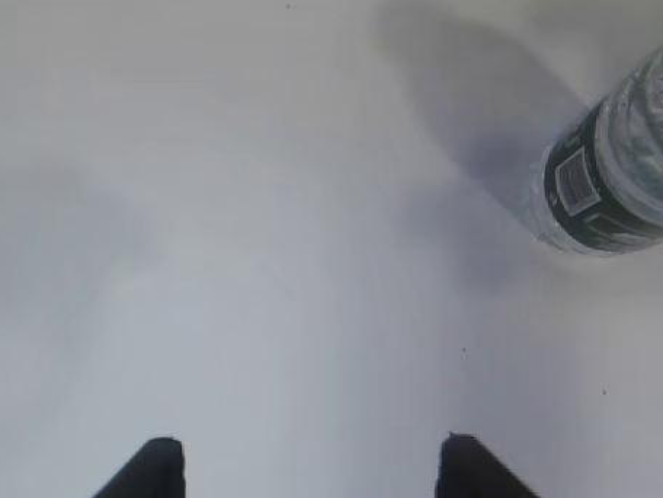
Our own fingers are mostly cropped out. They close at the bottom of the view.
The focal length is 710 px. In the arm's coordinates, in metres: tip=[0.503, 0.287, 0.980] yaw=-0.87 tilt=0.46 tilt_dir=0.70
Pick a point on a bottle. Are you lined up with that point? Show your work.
Bottle: pixel (660, 163)
Where the gripper would land: (303, 413)
Error right in the image ~ 0.109 m
Error up in the image ~ 0.084 m
Image right, in the arm's axes = (cos(yaw), sin(yaw)) = (cos(-0.87), sin(-0.87)) = (0.645, -0.764)
Image up, in the arm's axes = (-sin(yaw), cos(yaw)) = (0.764, 0.645)
Move = error right * image right + error up * image up = 0.109 * (0.645, -0.764) + 0.084 * (0.764, 0.645) = (0.134, -0.029) m
New position = tip + move = (0.503, 0.287) + (0.134, -0.029) = (0.637, 0.258) m
Distance to move = sqrt(0.134**2 + (-0.029)**2) = 0.137 m
Lined up (within 0.02 m)? 0.137 >= 0.02, so no
